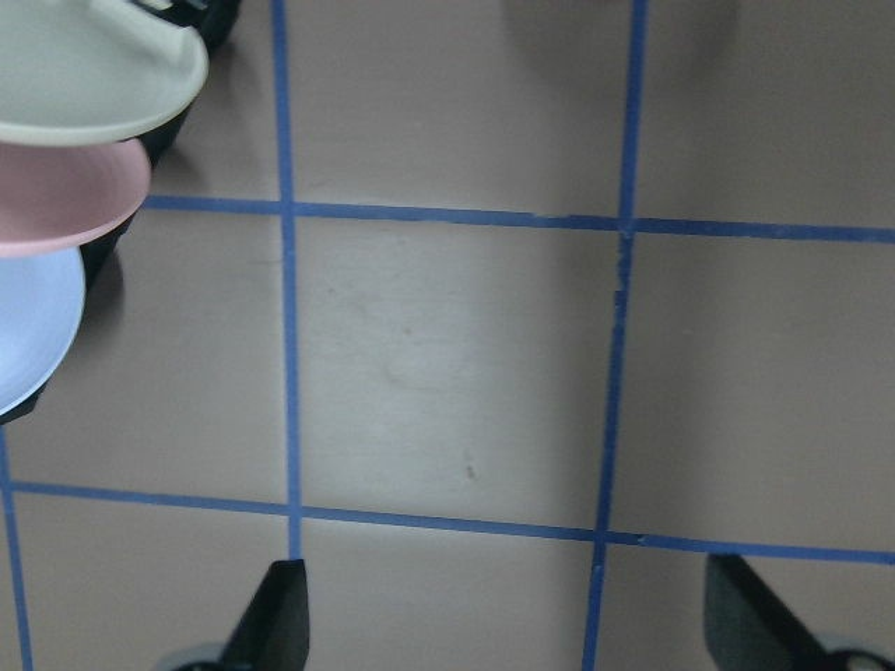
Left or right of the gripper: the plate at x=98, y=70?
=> Left.
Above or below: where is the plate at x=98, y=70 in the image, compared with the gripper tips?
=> Above.
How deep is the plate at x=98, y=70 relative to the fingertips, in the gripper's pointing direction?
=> 25.0 centimetres.
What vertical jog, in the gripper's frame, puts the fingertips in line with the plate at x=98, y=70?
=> Up by 19.1 centimetres.
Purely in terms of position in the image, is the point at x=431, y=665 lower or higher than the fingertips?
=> Lower.
